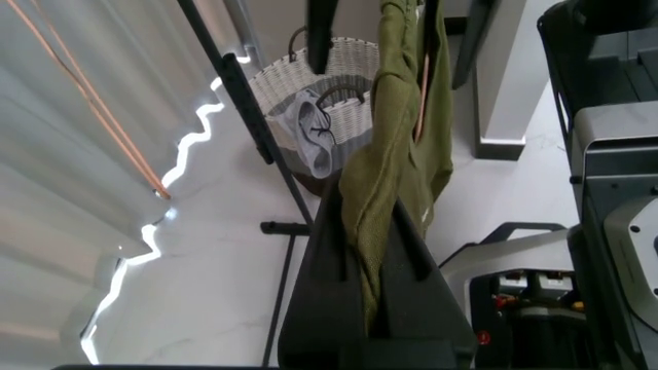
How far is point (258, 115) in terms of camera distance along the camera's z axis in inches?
28.27

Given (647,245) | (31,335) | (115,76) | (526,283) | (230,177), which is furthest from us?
(230,177)

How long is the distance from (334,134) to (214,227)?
0.66 meters

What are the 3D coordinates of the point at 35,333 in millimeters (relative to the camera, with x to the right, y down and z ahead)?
(-875, 437, 989)

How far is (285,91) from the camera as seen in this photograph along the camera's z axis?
1.12 meters

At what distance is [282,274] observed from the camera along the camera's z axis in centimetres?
114.4

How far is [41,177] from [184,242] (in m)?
0.50

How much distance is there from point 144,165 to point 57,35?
0.50 meters

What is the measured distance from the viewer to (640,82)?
1.252 feet

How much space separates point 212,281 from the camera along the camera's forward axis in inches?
46.34

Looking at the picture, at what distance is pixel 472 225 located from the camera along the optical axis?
1090 mm

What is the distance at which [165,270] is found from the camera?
123.4 cm

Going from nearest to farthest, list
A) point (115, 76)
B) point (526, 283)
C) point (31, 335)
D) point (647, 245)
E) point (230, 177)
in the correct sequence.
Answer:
point (647, 245) < point (526, 283) < point (31, 335) < point (115, 76) < point (230, 177)

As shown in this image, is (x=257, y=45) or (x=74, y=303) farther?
(x=257, y=45)

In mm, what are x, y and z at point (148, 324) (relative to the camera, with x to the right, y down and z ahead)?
(-612, 469, 1134)

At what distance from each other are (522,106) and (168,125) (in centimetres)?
133.4

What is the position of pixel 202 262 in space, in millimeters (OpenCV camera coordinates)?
(-460, 276, 1224)

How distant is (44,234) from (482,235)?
1345 millimetres

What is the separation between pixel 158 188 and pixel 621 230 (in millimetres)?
1418

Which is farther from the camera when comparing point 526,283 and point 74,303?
point 74,303

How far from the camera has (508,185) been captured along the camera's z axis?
1.14 meters

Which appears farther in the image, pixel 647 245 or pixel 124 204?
pixel 124 204

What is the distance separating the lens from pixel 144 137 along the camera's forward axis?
1276 mm
